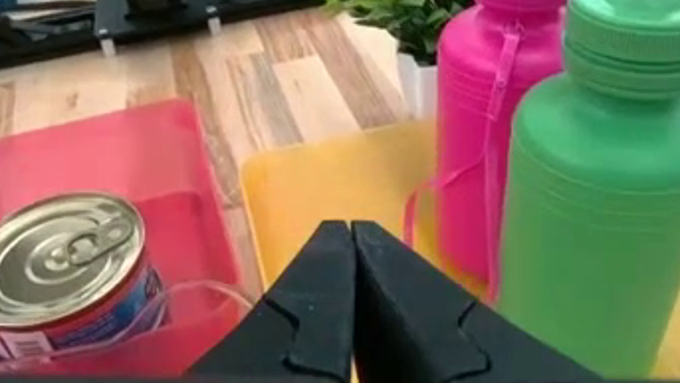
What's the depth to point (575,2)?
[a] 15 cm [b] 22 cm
[b] 22 cm
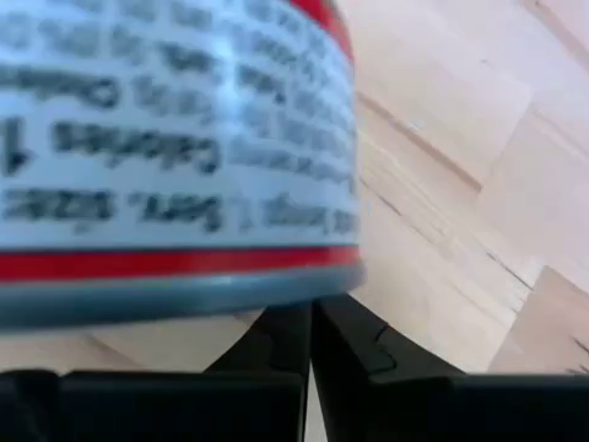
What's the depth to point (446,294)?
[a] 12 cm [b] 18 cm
[a] 12 cm
